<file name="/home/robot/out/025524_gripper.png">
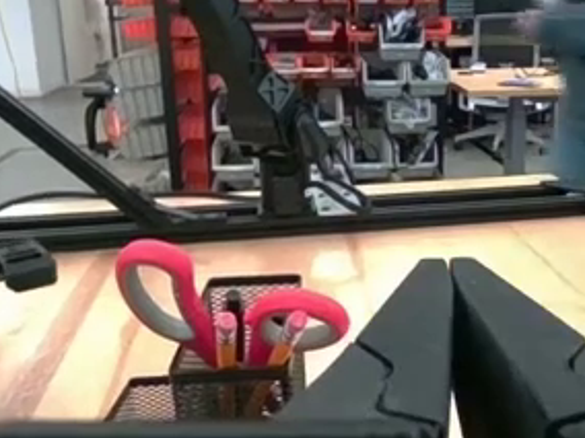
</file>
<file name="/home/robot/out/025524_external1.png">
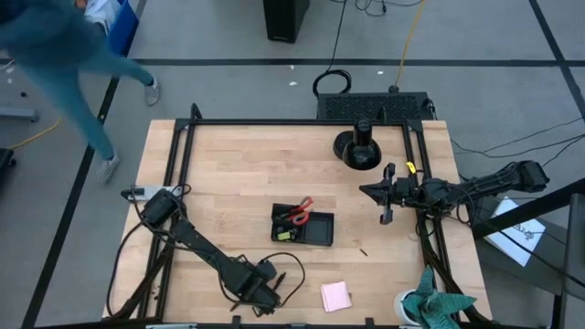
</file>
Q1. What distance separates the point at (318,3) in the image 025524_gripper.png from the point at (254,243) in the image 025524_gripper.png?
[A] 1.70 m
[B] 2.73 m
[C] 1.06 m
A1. A

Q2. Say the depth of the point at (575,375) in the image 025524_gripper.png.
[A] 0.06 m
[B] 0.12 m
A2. A

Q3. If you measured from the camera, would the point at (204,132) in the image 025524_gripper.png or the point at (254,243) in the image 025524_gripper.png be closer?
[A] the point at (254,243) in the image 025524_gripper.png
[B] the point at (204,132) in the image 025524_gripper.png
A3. A

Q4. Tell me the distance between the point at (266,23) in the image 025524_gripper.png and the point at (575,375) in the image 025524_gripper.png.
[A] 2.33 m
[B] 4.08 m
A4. A

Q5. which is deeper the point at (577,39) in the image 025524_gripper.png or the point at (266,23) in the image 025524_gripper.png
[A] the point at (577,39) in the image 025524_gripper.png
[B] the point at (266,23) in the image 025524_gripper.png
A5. B

